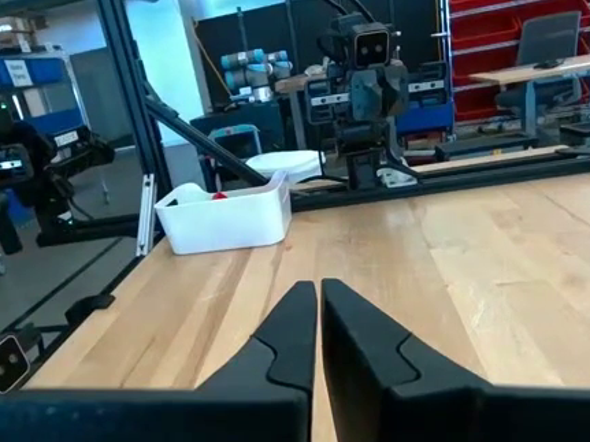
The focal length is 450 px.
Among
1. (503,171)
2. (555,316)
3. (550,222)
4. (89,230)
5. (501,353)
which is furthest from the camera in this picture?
(89,230)

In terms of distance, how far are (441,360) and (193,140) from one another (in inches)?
28.55

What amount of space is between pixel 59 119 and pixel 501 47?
3673 mm

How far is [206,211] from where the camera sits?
24.96 inches

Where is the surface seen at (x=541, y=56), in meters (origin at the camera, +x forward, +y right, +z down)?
(3.361, 1.828, -1.223)

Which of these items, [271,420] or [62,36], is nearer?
[271,420]

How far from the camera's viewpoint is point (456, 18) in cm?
357.9

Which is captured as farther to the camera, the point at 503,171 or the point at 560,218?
the point at 503,171

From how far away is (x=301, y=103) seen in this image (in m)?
2.788

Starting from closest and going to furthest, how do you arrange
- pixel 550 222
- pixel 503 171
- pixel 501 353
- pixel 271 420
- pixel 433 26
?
pixel 271 420 → pixel 501 353 → pixel 550 222 → pixel 503 171 → pixel 433 26

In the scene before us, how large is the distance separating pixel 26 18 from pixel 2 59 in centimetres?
116.1

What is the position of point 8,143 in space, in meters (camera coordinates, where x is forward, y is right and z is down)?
(0.931, -0.627, -0.171)

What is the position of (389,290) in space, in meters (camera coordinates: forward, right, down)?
(0.474, 0.099, 0.074)

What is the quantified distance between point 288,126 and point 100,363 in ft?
8.256

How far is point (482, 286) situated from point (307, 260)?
215 millimetres

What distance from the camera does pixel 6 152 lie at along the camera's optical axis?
2.724ft

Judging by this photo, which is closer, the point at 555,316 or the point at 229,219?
the point at 555,316

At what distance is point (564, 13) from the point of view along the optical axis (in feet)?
11.354

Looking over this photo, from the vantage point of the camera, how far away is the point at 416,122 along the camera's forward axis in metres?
3.525

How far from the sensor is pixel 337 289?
0.100 m

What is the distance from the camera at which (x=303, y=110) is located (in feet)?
9.175

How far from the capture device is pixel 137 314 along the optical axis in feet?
1.700

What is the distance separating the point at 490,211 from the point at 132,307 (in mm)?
497
